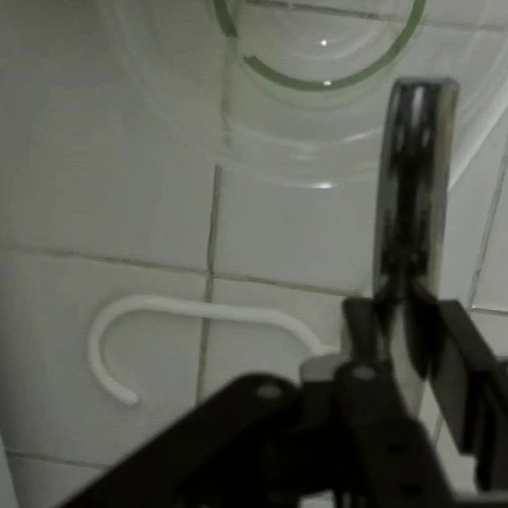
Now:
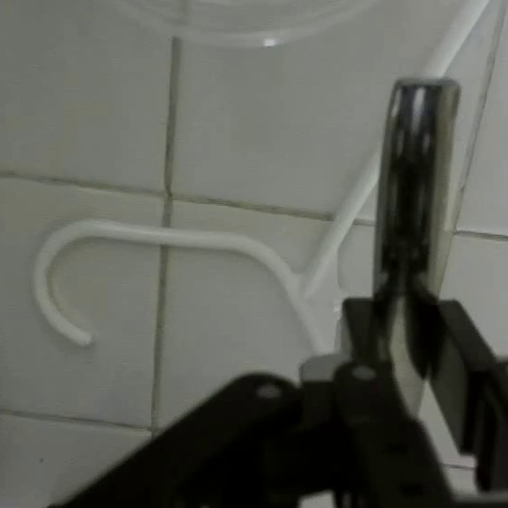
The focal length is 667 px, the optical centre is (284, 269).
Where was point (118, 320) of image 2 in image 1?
[163, 381]
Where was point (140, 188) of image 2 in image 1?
[186, 268]
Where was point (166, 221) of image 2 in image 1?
[208, 297]
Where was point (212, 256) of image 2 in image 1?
[249, 327]
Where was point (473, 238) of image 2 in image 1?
[487, 314]
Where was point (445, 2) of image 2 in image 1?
[463, 111]
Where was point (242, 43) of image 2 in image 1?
[279, 145]
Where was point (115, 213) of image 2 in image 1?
[162, 289]
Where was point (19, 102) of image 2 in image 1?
[80, 193]
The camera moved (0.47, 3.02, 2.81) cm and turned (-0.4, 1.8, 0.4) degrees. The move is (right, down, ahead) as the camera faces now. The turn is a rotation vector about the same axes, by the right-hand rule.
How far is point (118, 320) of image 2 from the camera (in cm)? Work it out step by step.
Match in image 1: (163, 381)
Lens distortion: small
Corrected for the turn = (163, 381) rotated by (0.4, -1.8, -0.4) degrees = (142, 378)
Disparity in y = 378 - 320 = 58 px
Pixels from centre = 378 - 269 = 109 px
Depth = (focal length * move down - pixels from centre * move ahead) / disparity = (667 * 3.02 - 109 * 2.81) / 58 = (2014.34 - 306.29) / 58 = 1708.05 / 58 = 29.4 cm
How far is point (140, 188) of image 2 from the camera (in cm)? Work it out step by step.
Match in image 1: (186, 268)
Lens distortion: small
Corrected for the turn = (186, 268) rotated by (0.4, -1.8, -0.4) degrees = (164, 264)
Disparity in y = 264 - 188 = 76 px
Pixels from centre = 264 - 269 = -5 px
Depth = (focal length * move down - pixels from centre * move ahead) / disparity = (667 * 3.02 - (-5) * 2.81) / 76 = (2014.34 - (-14.05)) / 76 = 2028.39 / 76 = 26.7 cm
